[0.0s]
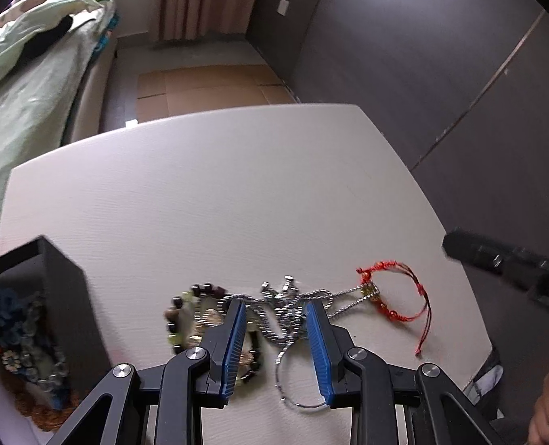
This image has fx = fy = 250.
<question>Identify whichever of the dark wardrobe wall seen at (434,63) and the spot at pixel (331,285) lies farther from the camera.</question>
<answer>The dark wardrobe wall seen at (434,63) is more distant.</answer>
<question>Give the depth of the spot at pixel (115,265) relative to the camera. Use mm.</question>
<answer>Maybe 143 mm.</answer>
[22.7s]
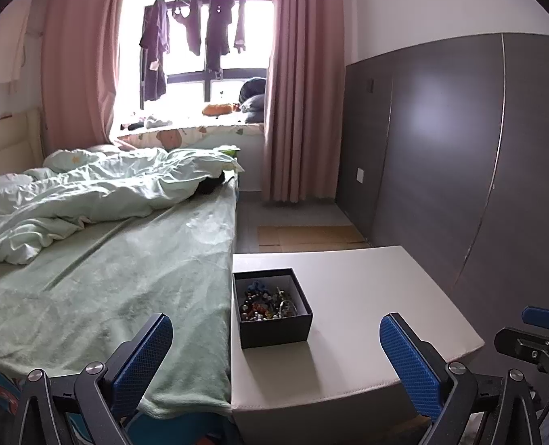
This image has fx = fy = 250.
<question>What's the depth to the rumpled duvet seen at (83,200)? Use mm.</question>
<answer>Maybe 664 mm.</answer>
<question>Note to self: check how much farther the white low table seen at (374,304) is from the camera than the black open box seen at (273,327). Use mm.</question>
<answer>By about 101 mm.</answer>
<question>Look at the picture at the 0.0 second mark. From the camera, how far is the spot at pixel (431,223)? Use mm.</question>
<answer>About 231 mm.</answer>
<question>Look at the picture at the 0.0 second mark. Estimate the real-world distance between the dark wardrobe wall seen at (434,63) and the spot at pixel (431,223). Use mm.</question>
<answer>It's about 512 mm.</answer>
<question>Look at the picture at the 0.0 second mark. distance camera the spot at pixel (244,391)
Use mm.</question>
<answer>Depth: 126 mm.</answer>
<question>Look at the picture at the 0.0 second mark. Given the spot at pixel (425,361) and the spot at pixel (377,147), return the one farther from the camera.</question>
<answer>the spot at pixel (377,147)</answer>
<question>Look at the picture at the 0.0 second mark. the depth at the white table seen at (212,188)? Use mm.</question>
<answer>That's 190 mm.</answer>
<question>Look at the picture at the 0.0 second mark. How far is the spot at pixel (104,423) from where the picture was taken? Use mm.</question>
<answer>I'd say 38 mm.</answer>
